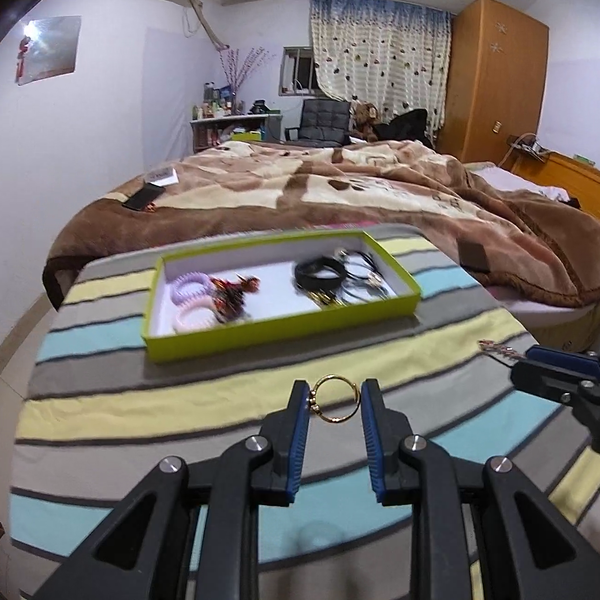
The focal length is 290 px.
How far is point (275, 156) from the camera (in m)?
1.245
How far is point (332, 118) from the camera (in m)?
2.085
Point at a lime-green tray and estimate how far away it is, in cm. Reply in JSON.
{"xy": [163, 348], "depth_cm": 21.7}
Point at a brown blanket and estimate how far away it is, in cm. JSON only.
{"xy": [530, 243], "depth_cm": 69.6}
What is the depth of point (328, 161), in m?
1.182
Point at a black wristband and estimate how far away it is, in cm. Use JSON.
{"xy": [305, 273], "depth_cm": 34.3}
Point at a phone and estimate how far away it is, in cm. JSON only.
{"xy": [150, 191], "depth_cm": 71.8}
